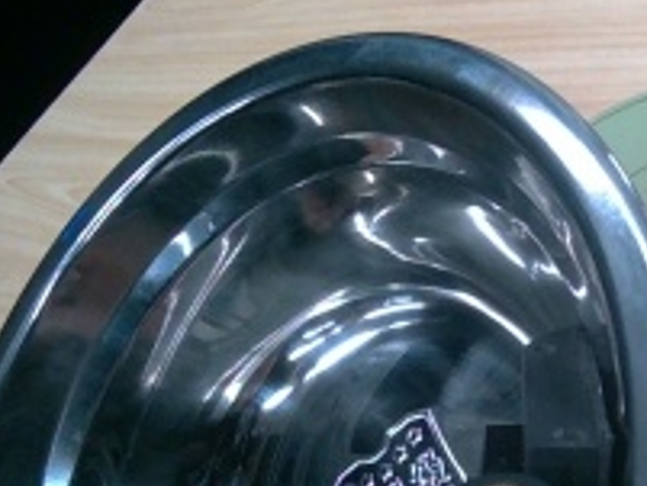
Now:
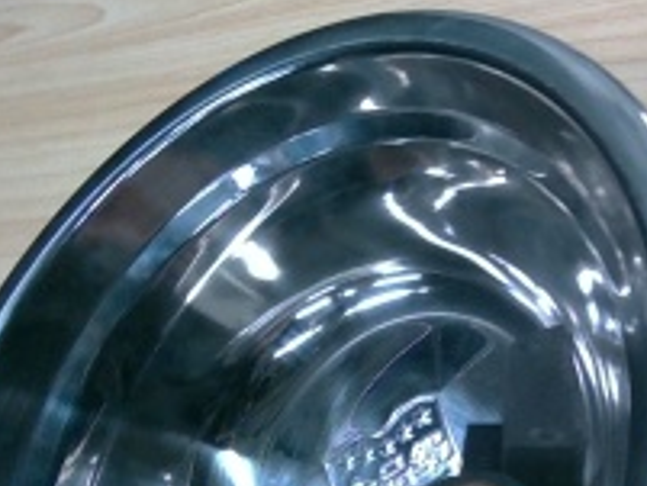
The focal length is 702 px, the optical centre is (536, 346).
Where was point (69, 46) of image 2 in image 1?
out of view
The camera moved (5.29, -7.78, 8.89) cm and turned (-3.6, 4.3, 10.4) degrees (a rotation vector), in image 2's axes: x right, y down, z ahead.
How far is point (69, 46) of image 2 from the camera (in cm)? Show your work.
In image 1: out of view, so can't triangulate
Depth by eye: about 26.7 cm
